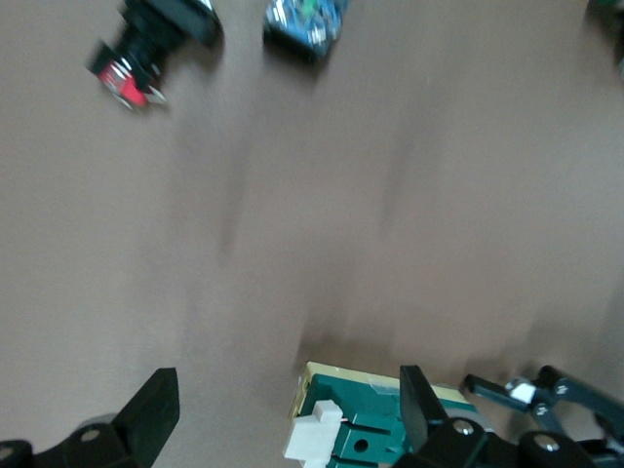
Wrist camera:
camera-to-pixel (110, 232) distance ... 20.7cm
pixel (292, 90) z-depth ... 21.3cm
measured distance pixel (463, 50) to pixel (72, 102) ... 22.5cm
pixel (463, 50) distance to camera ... 23.1cm
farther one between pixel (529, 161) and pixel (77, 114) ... pixel (529, 161)
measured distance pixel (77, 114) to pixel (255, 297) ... 13.8cm
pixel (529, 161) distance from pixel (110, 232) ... 26.8cm
